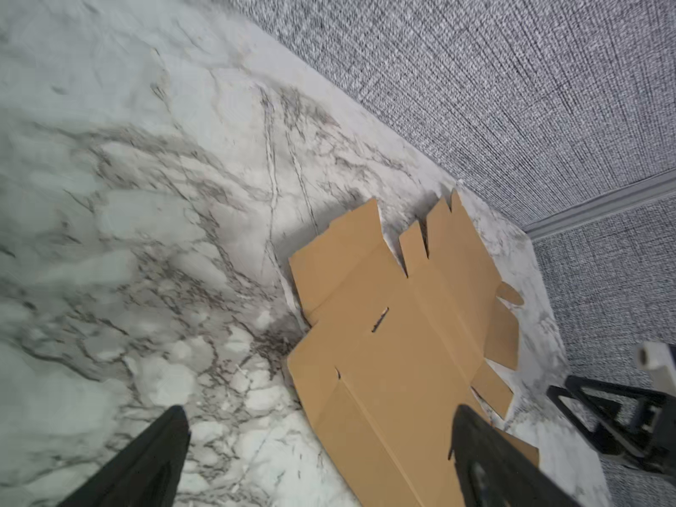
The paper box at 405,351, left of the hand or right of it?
Right.
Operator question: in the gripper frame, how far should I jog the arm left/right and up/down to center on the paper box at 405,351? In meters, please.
0.091 meters right / 0.119 meters down.
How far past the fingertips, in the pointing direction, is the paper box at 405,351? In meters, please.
0.153 meters.
